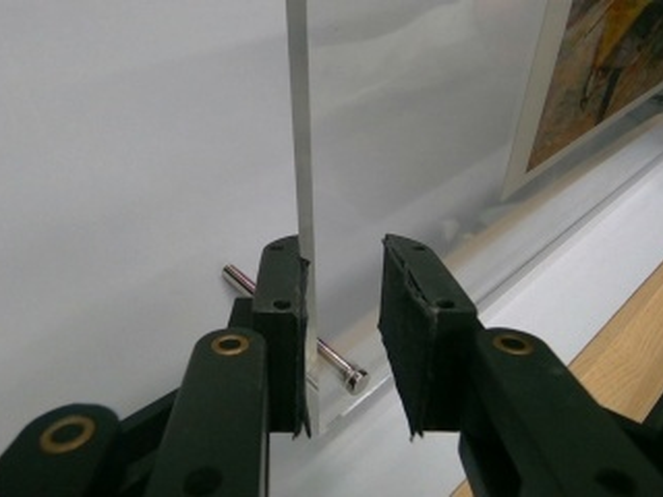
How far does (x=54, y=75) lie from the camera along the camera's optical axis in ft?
0.68

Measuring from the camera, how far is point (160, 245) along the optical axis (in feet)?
0.56

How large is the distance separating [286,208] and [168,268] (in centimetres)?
5.8

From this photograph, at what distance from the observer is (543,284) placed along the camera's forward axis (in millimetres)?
208

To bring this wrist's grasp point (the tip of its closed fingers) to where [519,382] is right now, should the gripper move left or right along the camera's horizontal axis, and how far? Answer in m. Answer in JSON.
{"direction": "right", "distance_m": 0.025}

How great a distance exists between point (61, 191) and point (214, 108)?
0.09 meters

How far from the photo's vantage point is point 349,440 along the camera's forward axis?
0.15 metres

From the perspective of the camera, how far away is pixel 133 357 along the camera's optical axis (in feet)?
0.48

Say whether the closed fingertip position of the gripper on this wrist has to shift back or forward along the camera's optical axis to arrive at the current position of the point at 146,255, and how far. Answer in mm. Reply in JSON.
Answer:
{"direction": "forward", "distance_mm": 53}

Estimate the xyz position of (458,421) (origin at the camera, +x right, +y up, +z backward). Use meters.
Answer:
(0.023, -0.031, -0.083)

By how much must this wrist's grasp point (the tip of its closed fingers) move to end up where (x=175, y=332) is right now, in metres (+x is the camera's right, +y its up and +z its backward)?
(-0.055, -0.022, -0.040)

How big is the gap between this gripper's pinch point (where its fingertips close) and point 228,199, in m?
0.10

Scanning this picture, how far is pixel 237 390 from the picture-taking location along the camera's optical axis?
0.197 feet

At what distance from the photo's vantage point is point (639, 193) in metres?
0.26

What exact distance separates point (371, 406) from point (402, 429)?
1.3cm

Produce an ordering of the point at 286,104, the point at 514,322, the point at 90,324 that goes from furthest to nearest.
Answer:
the point at 286,104 > the point at 514,322 > the point at 90,324

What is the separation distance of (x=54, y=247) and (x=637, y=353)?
0.24 m

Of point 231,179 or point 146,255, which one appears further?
point 231,179

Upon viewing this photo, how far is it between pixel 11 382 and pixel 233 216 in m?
0.10

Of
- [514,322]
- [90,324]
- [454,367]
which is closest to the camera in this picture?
[454,367]

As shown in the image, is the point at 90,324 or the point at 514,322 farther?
the point at 514,322

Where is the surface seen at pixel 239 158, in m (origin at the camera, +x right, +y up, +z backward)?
(-0.043, 0.042, -0.207)

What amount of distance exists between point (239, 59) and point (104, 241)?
0.14 m

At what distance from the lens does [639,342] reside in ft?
0.66

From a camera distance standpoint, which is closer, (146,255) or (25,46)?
(146,255)

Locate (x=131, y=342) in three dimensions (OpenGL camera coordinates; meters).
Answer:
(-0.068, -0.032, -0.148)

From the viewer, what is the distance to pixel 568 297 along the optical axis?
207 millimetres
